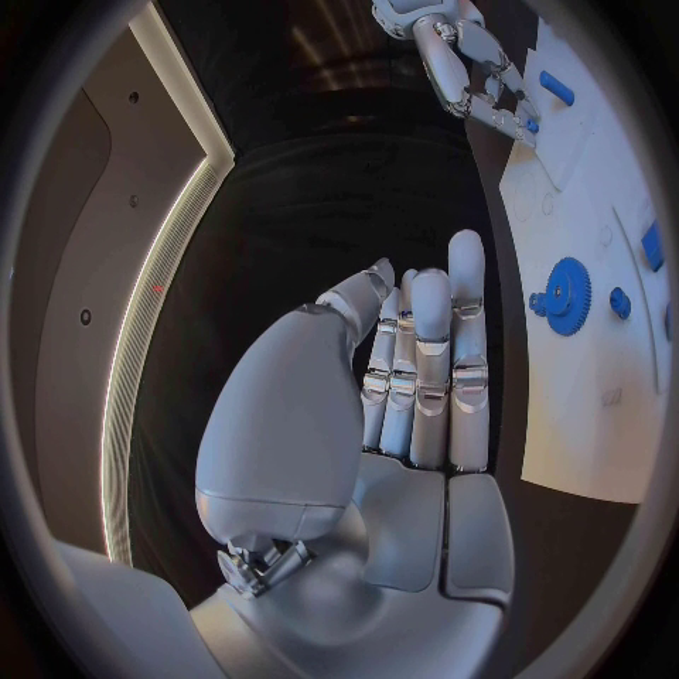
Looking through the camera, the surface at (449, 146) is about 28.0 inches away.
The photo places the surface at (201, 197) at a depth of 41.4 inches.
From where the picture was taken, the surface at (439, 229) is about 24.4 inches away.
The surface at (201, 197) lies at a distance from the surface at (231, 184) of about 9.8 inches.
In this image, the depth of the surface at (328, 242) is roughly 28.3 inches.
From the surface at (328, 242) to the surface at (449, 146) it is 31.2 inches.
